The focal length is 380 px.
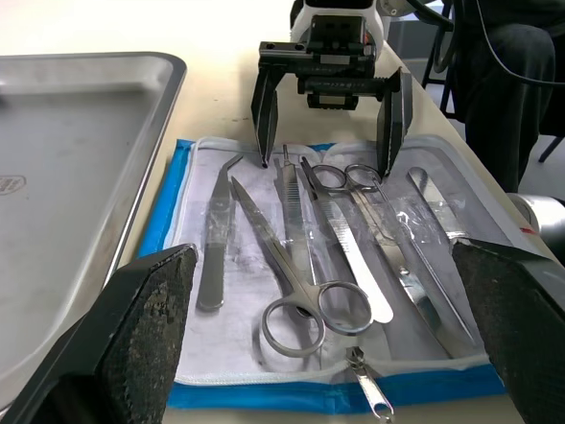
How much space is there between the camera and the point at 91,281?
165 mm

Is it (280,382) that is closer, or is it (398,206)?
(280,382)

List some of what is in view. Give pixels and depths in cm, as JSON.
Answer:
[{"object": "metal tray", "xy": [68, 178], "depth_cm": 23.9}]

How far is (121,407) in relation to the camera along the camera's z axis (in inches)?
2.35

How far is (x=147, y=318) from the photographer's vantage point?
0.069 m

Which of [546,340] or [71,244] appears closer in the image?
[546,340]

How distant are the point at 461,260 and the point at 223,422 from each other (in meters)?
0.095

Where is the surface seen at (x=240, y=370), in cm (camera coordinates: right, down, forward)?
(-1.5, 5.8, 13.6)

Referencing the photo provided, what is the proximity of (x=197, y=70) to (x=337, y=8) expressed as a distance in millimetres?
172

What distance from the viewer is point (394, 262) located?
17.3 cm

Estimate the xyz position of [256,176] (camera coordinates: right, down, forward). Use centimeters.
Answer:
(-1.5, -2.1, 22.6)

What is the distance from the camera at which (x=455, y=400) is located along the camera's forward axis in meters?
0.128

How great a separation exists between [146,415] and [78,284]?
4.85 inches

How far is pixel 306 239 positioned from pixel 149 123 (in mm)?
168

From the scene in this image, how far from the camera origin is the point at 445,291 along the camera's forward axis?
161 mm

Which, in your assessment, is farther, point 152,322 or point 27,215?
point 27,215

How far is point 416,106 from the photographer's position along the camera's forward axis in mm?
293

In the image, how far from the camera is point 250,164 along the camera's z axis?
23.5cm
